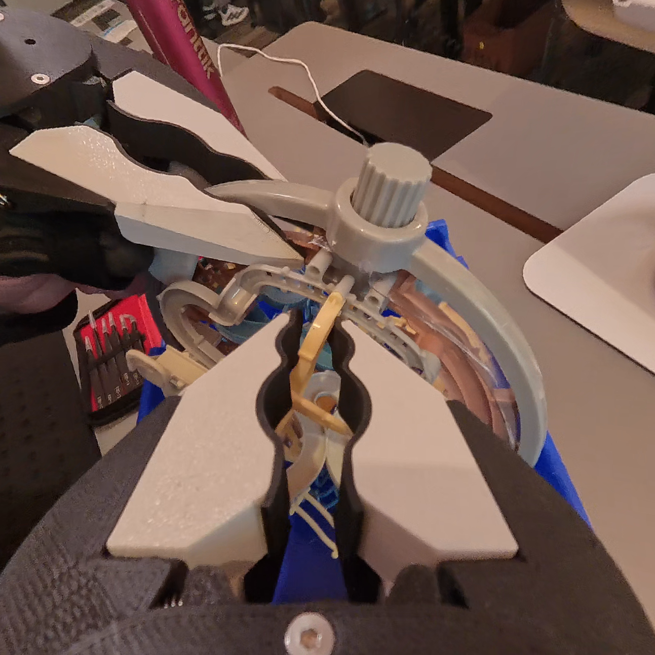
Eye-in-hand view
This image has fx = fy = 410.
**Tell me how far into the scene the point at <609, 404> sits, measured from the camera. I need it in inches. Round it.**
11 inches

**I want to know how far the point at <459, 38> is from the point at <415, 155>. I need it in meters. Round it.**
2.91 meters

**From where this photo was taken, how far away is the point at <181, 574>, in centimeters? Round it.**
6 centimeters

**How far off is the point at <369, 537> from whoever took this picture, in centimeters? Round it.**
7 centimeters

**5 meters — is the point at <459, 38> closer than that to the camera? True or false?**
True

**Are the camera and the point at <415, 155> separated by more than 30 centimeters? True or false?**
False

